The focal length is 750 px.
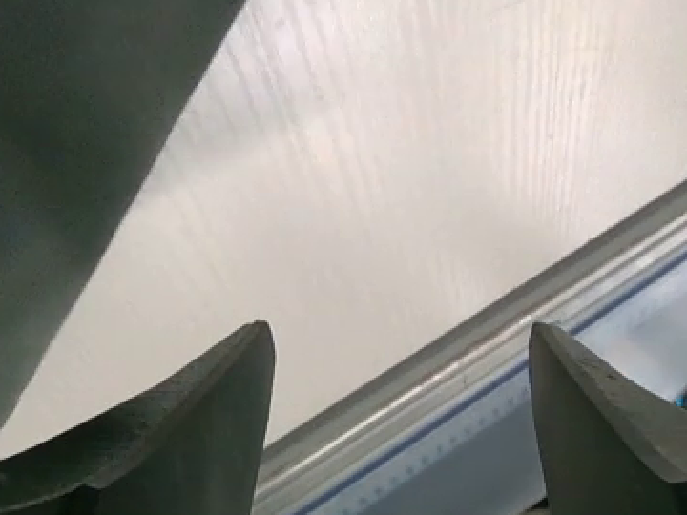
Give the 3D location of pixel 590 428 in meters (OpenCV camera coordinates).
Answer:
(0.032, 0.023, 0.098)

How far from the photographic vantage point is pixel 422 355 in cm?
33.7

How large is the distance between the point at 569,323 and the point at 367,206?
0.231 meters

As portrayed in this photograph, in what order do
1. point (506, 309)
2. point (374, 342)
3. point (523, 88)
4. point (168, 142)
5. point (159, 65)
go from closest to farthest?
point (159, 65), point (168, 142), point (523, 88), point (374, 342), point (506, 309)

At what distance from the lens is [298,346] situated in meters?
0.267

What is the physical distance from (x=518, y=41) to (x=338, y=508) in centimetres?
31.1

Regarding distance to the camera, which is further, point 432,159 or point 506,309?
point 506,309

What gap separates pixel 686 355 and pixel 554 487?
25.08 inches

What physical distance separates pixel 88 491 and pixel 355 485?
361mm

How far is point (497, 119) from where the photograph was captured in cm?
22.6

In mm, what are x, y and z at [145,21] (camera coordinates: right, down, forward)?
(-34, -40, 129)

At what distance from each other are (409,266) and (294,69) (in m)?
0.114

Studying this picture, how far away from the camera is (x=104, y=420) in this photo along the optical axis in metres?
0.097

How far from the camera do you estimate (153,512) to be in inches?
3.26

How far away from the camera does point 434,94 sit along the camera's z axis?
0.656 ft

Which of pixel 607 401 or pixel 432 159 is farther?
pixel 432 159

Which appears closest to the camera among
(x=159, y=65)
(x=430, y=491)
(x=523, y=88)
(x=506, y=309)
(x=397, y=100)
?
(x=159, y=65)

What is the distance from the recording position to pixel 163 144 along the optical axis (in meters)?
0.158

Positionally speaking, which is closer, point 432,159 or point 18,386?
point 18,386

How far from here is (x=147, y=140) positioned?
154 millimetres

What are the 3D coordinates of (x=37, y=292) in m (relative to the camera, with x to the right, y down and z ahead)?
(-0.067, 0.008, 0.167)

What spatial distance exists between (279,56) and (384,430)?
0.257m

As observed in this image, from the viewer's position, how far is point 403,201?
0.232 metres
